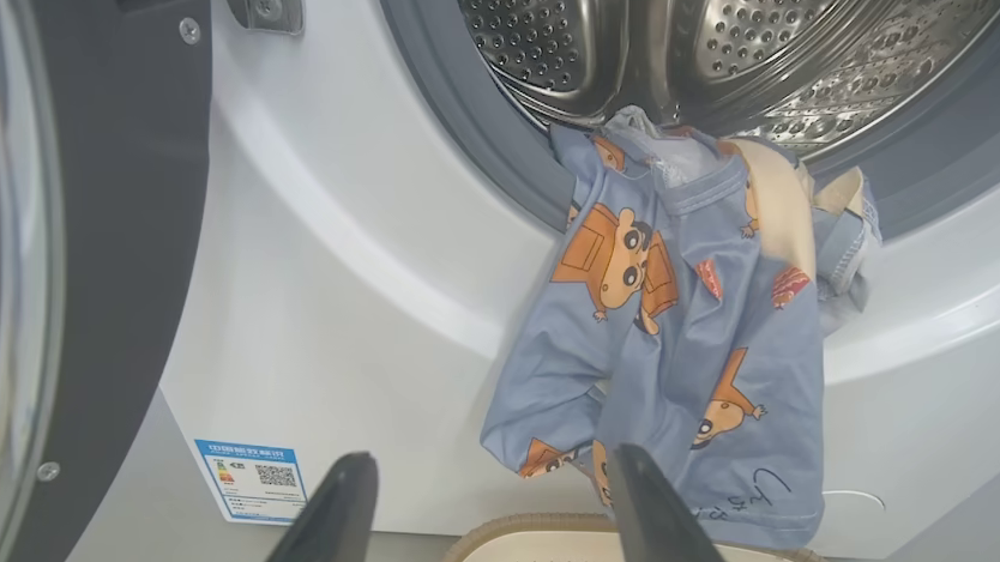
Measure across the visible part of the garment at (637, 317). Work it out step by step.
Actual size ≈ 13.3 cm
Edges: (538, 295), (821, 359)
Size in the image = √((821 − 538)² + (359 − 295)²) = 290 px
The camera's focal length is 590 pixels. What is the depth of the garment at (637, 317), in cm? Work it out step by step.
Depth = focal length × actual size ÷ size in the image = 590 × 13.3 ÷ 290 = 27.1 cm
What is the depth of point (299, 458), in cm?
39.7
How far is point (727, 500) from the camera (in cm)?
28.4
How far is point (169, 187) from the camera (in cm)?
19.1
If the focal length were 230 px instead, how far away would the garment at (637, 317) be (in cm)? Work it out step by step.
Depth = focal length × actual size ÷ size in the image = 230 × 13.3 ÷ 290 = 10.5 cm
